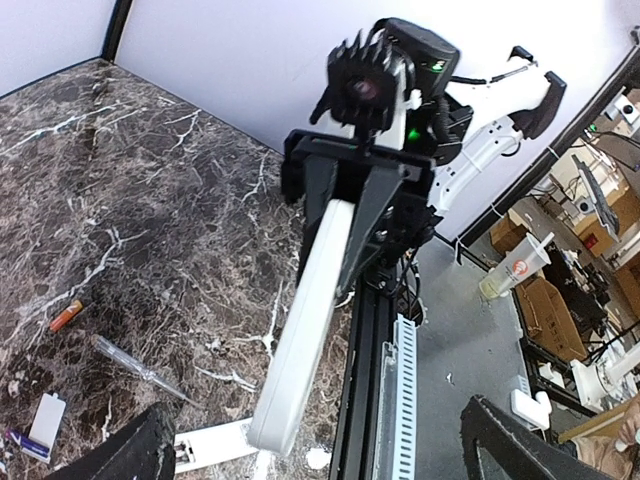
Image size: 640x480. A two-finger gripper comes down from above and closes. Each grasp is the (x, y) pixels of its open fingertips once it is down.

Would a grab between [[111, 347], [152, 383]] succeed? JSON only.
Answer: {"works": false, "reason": "too_narrow"}

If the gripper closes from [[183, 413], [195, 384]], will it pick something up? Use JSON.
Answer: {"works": false, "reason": "misses"}

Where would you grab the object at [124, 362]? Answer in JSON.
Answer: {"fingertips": [[121, 378], [138, 351]]}

